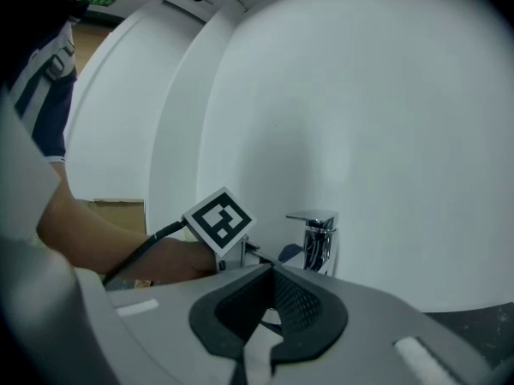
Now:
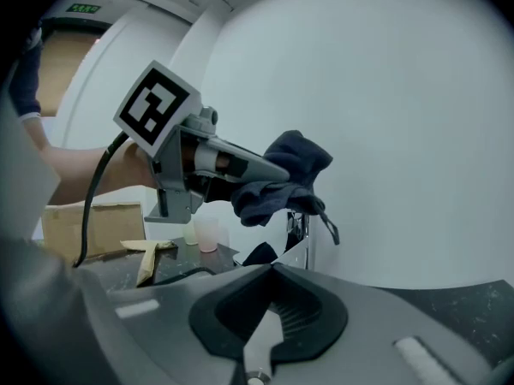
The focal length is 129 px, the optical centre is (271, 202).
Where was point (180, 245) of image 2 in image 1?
hidden
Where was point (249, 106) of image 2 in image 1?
[264, 109]
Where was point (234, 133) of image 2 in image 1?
[245, 136]
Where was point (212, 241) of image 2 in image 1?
hidden
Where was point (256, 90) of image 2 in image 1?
[272, 92]
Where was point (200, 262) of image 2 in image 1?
hidden
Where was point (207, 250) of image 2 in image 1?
hidden
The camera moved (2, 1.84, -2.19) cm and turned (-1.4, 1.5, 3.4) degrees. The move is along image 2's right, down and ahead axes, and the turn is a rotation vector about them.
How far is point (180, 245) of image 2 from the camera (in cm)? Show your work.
Match in image 1: hidden, so can't triangulate
Estimated depth ≈ 38.6 cm
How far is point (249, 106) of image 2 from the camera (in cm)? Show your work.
Match in image 1: (264, 109)
Lens distortion: too large to triangulate
Estimated depth ≈ 33.4 cm
